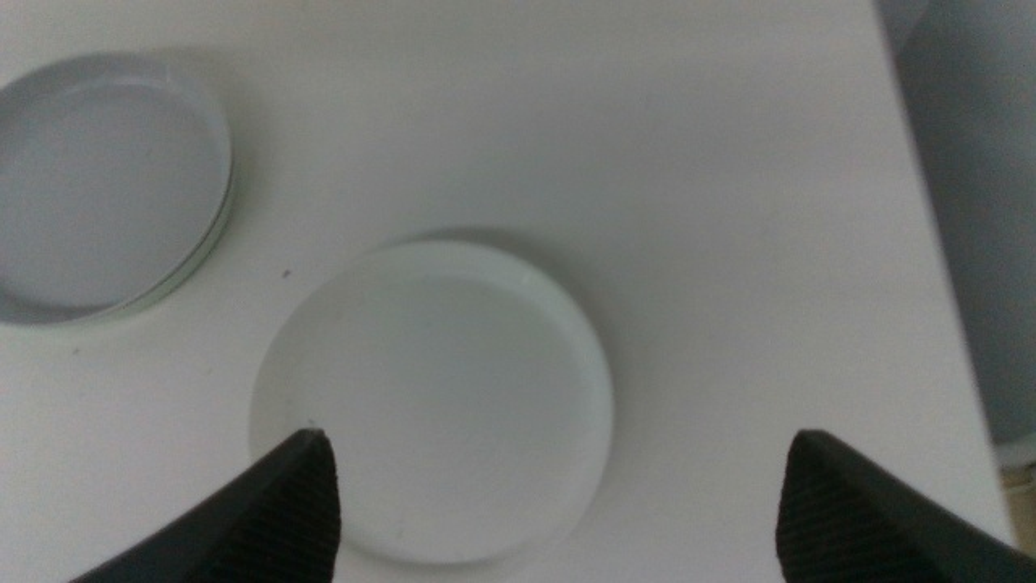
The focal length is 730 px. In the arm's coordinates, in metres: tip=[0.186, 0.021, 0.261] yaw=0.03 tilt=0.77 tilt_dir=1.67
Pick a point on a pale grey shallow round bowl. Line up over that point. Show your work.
Pale grey shallow round bowl: pixel (117, 161)
Where the gripper would land: (566, 575)
Offset right in the picture: about -0.276 m
Offset up in the picture: about 0.239 m
Picture right, in the arm's axes = (cos(yaw), sin(yaw)) = (cos(0.03), sin(0.03)) = (1.000, 0.030)
Picture up, in the arm's axes = (-sin(yaw), cos(yaw)) = (-0.030, 1.000)
Move = offset right * picture right + offset up * picture up = -0.276 * (1.000, 0.030) + 0.239 * (-0.030, 1.000) = (-0.283, 0.231) m
Target = tip + move = (0.186, 0.021) + (-0.283, 0.231) = (-0.097, 0.252) m
Length of the move = sqrt((-0.283)^2 + 0.231^2) = 0.365 m
Lined up before moving (within 0.02 m)? 0.365 >= 0.02, so no
